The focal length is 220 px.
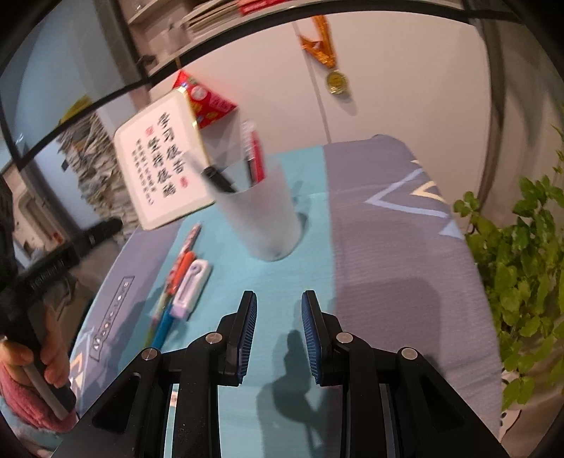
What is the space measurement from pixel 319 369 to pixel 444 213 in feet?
0.782

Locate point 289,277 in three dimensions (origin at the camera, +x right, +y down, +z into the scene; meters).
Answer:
(0.009, 0.038, 0.221)

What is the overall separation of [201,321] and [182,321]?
29 mm

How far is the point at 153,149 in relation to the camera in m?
0.336

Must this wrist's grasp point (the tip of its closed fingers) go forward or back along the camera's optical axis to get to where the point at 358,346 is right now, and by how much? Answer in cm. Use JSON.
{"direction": "back", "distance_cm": 5.8}

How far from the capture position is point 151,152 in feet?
1.107

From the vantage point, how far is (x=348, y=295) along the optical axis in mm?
186

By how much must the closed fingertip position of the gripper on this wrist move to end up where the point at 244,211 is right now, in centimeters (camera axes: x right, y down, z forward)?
(-3.4, -6.2, 6.5)

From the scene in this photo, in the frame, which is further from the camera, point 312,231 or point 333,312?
point 312,231

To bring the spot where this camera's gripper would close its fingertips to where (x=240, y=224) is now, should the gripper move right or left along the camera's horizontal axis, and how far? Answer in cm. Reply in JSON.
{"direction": "left", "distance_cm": 4.0}

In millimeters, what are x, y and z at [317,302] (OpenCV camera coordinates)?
(19, 32, 106)

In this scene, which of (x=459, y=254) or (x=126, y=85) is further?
(x=126, y=85)

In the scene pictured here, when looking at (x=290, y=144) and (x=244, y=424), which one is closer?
(x=244, y=424)

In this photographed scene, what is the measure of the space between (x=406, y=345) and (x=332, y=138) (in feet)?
1.877

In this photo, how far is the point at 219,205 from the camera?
0.203 m

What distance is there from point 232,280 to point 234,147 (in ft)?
1.775

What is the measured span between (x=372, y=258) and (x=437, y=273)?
0.230 feet

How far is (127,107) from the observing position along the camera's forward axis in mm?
491

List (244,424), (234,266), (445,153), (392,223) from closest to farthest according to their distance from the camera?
(244,424) → (392,223) → (234,266) → (445,153)

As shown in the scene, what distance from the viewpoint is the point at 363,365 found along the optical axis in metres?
0.060

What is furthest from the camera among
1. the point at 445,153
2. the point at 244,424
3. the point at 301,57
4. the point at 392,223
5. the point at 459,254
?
the point at 445,153

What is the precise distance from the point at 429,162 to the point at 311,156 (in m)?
0.427

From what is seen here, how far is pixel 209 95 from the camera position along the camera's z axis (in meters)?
0.465

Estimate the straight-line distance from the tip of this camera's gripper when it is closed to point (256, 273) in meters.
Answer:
0.112

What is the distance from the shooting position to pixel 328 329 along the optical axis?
86mm

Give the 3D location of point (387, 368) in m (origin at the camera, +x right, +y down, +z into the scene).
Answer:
(0.040, 0.048, 0.063)

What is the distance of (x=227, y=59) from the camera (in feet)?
1.392
